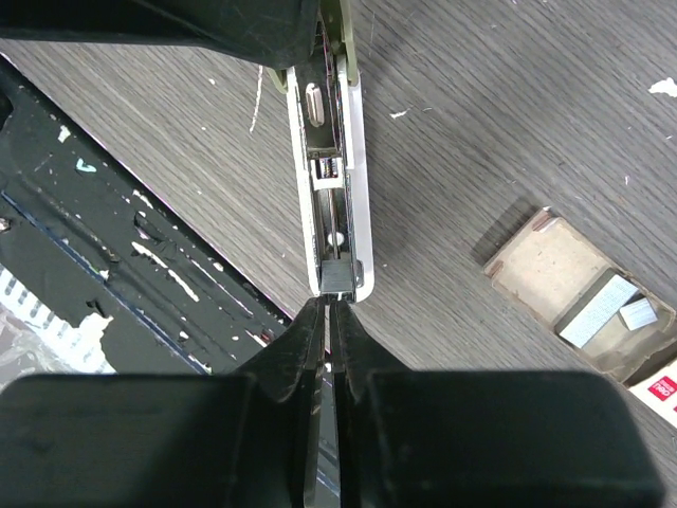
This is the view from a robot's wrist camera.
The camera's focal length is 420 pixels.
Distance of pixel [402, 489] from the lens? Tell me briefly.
Around 35 millimetres.

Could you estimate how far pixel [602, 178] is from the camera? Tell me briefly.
About 178 millimetres.

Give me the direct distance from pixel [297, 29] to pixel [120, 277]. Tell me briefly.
roughly 198 millimetres

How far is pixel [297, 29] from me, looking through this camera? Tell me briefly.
Its depth is about 96 millimetres.

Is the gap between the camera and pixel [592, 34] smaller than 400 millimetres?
Yep.

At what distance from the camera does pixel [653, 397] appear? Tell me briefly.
Pixel [653, 397] sits about 184 millimetres away.

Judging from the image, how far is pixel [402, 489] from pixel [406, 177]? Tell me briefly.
About 173 millimetres apart.

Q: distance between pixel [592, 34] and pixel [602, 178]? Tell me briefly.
Just about 58 millimetres.

